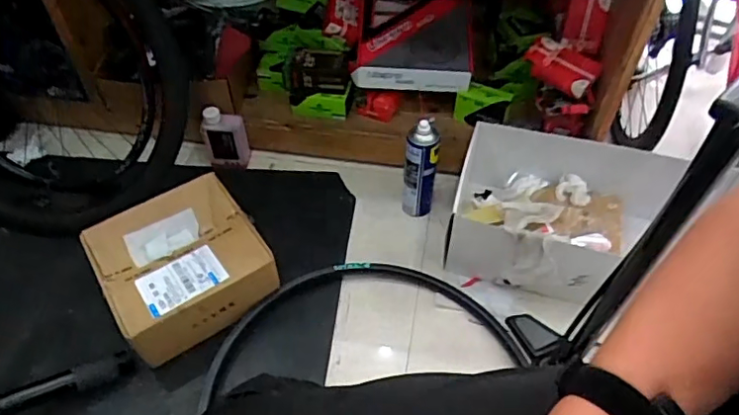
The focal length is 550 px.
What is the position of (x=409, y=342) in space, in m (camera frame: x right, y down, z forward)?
(0.074, 0.253, 1.038)

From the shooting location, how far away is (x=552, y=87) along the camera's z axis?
1.141 m

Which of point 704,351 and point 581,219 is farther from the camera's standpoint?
point 581,219

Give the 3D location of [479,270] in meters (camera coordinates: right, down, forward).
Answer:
(0.213, 0.122, 1.082)

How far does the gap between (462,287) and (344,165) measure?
0.412 metres

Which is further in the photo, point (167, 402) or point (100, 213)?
point (100, 213)

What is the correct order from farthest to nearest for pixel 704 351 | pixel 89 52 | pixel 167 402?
pixel 89 52, pixel 167 402, pixel 704 351

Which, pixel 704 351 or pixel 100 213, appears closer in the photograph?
pixel 704 351

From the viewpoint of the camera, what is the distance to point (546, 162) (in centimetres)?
119.9

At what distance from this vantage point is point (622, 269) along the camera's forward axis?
0.759 metres

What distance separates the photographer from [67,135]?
1.227m

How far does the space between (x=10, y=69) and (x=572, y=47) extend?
4.054 ft

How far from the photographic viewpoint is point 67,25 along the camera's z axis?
3.672 feet

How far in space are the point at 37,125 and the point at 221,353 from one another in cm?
77.0

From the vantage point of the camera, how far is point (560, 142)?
3.770 ft

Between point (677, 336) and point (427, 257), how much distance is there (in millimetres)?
900

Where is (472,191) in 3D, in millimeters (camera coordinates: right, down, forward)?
(235, -37, 1271)

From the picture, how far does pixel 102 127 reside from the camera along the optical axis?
4.328 feet

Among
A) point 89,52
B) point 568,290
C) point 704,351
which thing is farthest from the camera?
point 89,52

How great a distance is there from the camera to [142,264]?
980 millimetres

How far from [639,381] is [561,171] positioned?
0.968m

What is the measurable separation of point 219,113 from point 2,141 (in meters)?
0.548

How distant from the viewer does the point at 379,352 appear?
102.7cm
